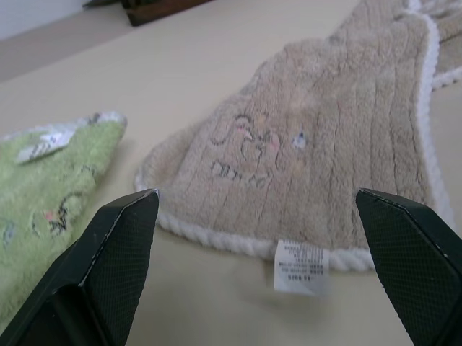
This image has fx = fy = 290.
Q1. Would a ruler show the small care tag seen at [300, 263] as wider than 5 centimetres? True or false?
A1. False

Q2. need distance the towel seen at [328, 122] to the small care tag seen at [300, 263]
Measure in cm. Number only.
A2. 10.1

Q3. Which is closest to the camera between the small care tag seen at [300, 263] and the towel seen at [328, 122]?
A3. small care tag

